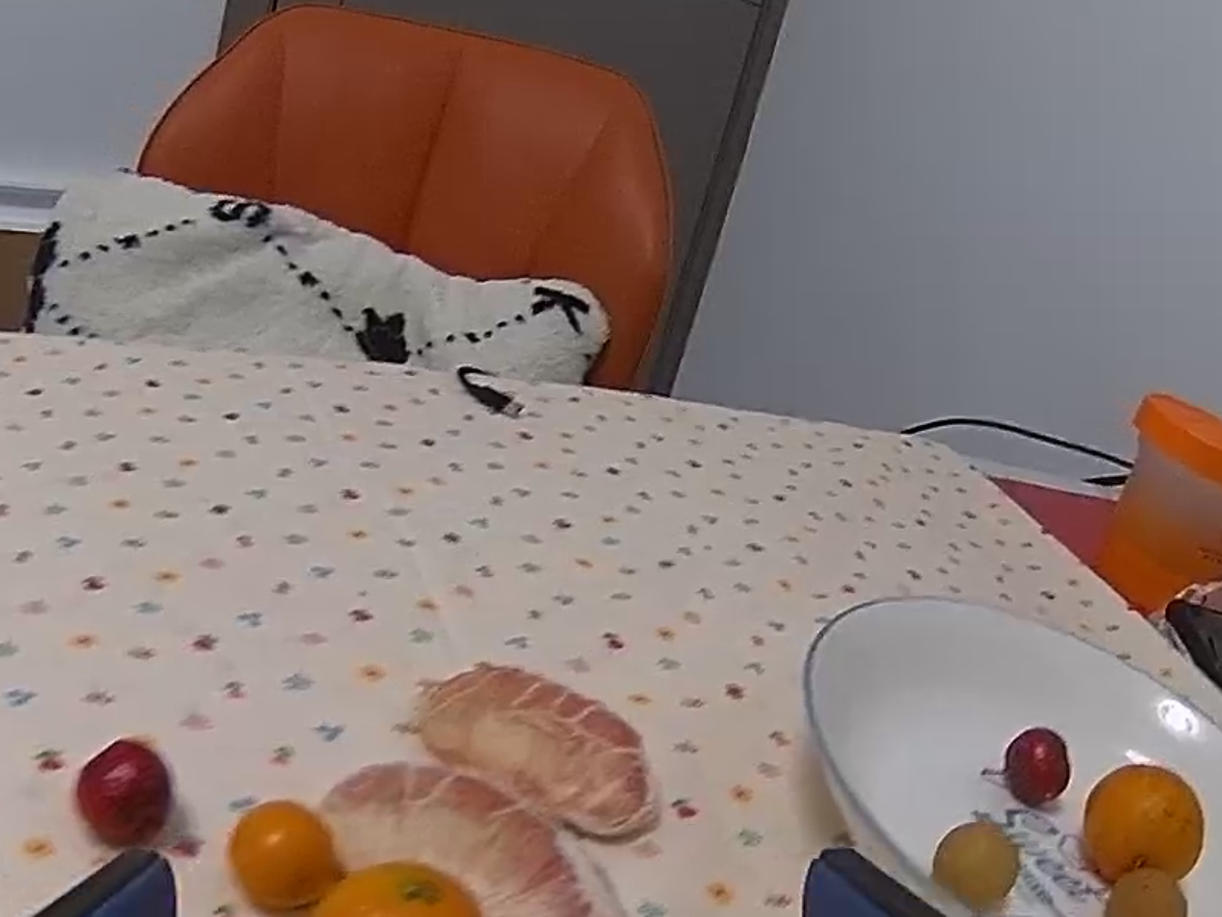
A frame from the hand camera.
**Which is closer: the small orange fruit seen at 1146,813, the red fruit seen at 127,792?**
The red fruit

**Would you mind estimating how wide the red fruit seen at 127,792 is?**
24 millimeters

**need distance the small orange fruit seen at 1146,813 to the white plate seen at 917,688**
97 millimeters

